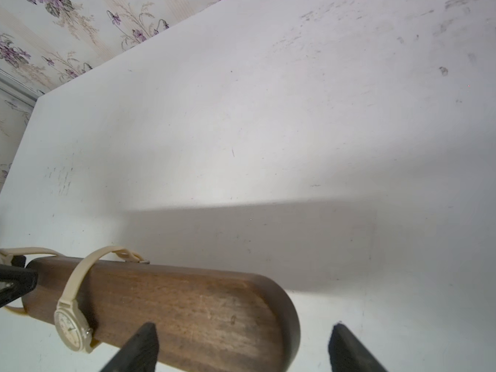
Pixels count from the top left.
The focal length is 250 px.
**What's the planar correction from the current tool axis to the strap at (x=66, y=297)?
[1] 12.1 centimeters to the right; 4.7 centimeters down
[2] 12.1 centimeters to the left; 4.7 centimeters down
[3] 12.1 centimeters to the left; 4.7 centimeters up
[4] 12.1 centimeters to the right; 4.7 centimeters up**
2

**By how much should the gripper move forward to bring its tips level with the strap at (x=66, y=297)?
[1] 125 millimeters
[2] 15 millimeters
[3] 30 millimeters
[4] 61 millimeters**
4

